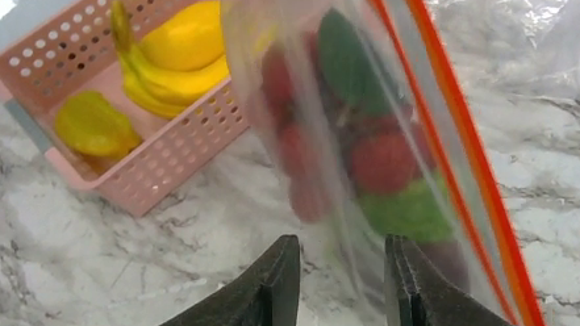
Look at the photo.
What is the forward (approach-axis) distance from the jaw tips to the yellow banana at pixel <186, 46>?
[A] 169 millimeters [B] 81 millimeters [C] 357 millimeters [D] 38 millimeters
C
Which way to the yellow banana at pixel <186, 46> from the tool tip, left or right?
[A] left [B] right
A
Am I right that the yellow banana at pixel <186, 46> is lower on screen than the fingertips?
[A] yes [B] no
B
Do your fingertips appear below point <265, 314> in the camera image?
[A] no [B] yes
A
